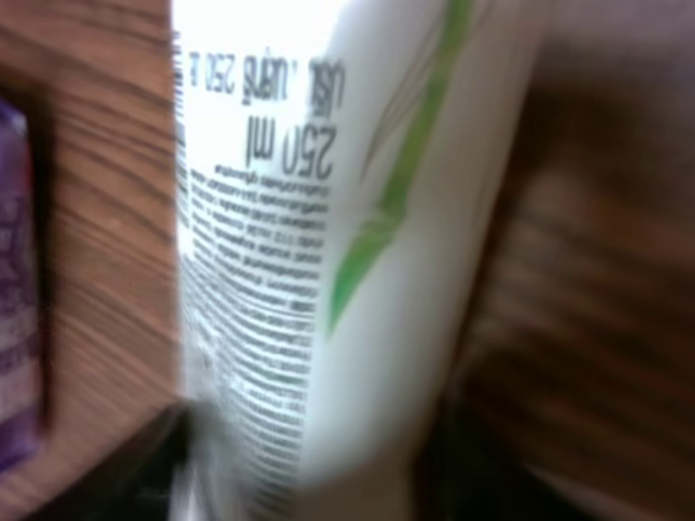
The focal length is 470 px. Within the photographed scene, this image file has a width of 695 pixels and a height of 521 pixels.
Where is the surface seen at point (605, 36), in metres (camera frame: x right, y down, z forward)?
(0.041, -0.036, 0.077)

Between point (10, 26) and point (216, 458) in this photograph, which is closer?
point (216, 458)

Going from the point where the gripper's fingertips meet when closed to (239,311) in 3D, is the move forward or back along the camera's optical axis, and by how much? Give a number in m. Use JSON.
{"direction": "back", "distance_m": 0.018}

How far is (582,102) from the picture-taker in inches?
3.16

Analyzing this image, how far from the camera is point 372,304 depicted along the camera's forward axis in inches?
3.03

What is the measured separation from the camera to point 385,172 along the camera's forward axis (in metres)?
0.069

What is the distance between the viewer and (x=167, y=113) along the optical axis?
11.1 cm

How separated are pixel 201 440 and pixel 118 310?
60 mm

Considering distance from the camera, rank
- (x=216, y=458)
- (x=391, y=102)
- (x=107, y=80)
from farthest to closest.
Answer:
(x=107, y=80) → (x=216, y=458) → (x=391, y=102)

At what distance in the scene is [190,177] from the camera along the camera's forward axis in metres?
0.076

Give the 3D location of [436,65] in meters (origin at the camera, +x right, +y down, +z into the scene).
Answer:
(0.012, -0.027, 0.067)

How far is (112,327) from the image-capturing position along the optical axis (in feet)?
0.443

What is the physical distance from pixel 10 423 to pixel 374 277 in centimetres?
13.9

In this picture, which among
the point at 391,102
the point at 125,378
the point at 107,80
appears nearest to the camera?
the point at 391,102

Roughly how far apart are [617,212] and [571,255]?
0.40 inches

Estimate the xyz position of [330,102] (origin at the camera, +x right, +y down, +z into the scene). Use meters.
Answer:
(-0.002, -0.021, 0.063)

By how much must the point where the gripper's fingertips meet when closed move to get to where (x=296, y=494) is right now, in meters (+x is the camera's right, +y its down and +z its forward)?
(-0.002, 0.009, -0.007)

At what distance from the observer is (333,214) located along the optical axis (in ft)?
0.226

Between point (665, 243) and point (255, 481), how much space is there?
83mm

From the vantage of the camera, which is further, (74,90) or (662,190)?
(74,90)

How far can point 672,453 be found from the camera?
8.7cm

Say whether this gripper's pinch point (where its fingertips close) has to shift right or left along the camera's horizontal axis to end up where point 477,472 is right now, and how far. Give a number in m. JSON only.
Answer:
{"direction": "right", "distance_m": 0.027}

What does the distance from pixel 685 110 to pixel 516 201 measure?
2.7cm

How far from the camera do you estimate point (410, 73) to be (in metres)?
0.065

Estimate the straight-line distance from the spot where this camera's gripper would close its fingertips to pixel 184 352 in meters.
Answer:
0.049

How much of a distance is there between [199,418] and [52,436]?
10.6cm
